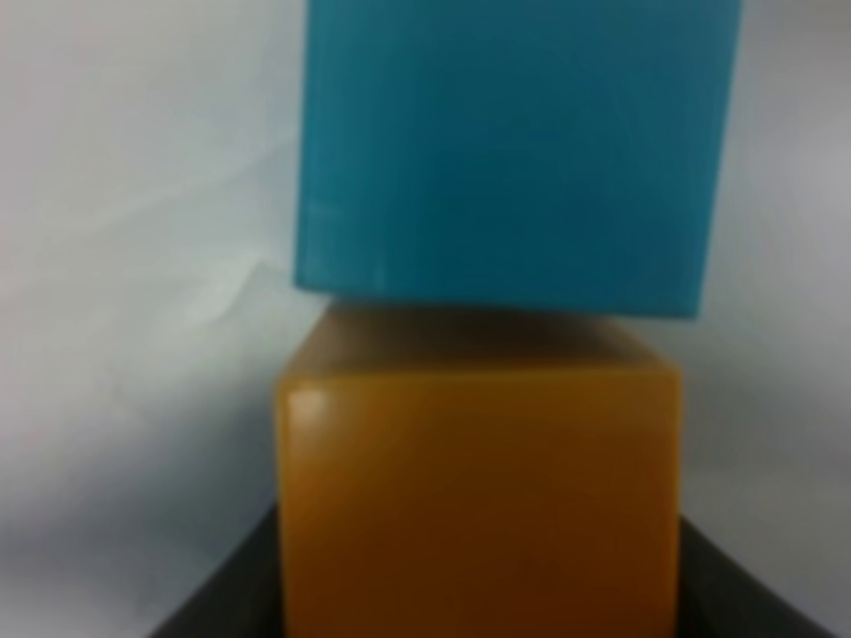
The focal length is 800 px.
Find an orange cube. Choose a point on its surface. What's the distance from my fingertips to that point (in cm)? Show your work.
Where the fingertips would meet: pixel (453, 529), depth ≈ 12.0 cm
Orange cube: pixel (479, 504), depth ≈ 8.4 cm
Forward = object depth − fingertip depth = 8.4 − 12.0 = -3.6 cm
Right of the fingertips ≈ 0.1 cm
Down from the fingertips ≈ -1.2 cm
Straight-line distance = √(forward² + right² + down²) = √((-3.6)² + 0.1² + (-1.2)²) = 3.8 cm
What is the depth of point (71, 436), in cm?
13.0
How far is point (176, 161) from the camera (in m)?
0.125
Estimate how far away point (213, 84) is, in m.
0.123
